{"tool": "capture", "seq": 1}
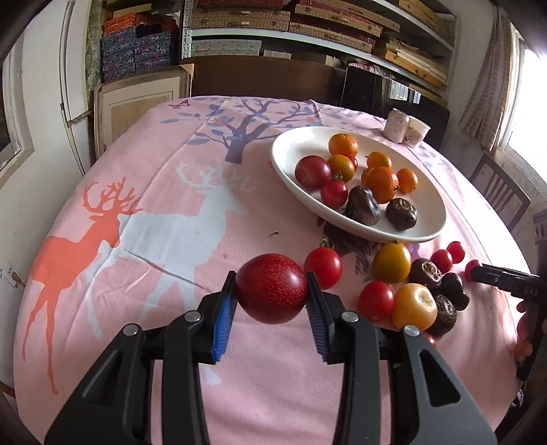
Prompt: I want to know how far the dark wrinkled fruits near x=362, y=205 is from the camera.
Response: approximately 186 mm

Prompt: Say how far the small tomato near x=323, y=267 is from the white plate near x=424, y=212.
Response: approximately 207 mm

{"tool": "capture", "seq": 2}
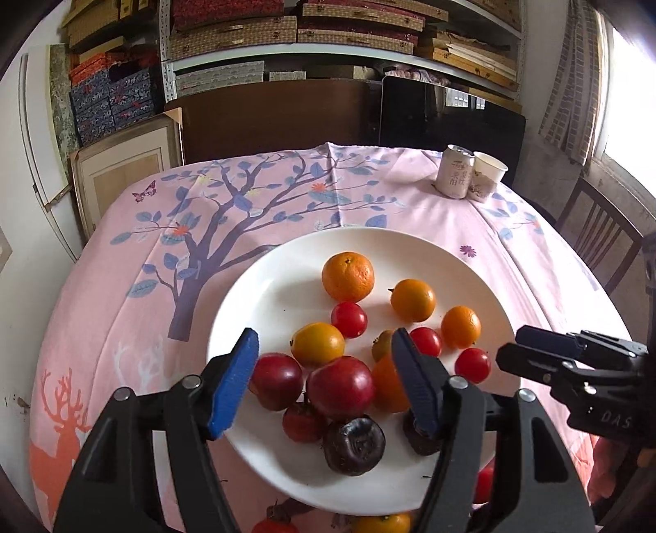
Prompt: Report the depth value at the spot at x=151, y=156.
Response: approximately 816 mm

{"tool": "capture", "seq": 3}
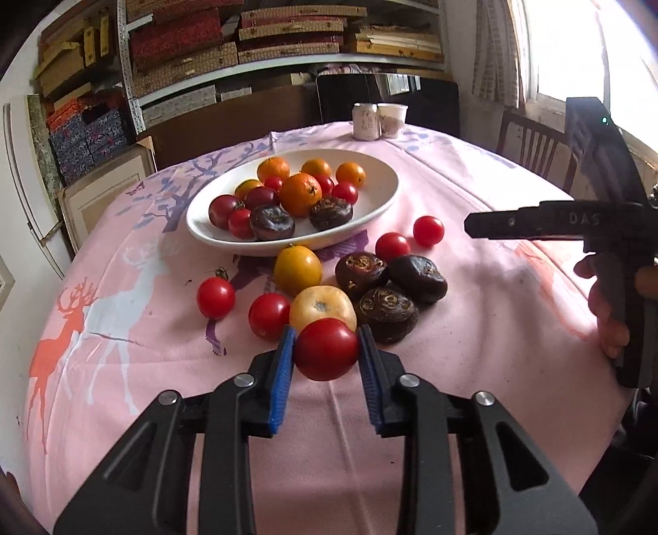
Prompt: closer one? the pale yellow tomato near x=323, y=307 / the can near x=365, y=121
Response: the pale yellow tomato

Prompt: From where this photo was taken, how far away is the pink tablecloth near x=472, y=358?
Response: approximately 138 mm

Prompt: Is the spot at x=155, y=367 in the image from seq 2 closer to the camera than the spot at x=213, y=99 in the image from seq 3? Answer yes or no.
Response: yes

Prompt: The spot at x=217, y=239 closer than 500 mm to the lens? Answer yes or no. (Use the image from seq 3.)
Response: yes

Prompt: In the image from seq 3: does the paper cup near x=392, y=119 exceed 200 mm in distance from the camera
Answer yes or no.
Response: yes

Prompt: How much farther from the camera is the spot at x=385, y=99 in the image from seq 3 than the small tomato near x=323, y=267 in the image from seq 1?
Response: 979 mm

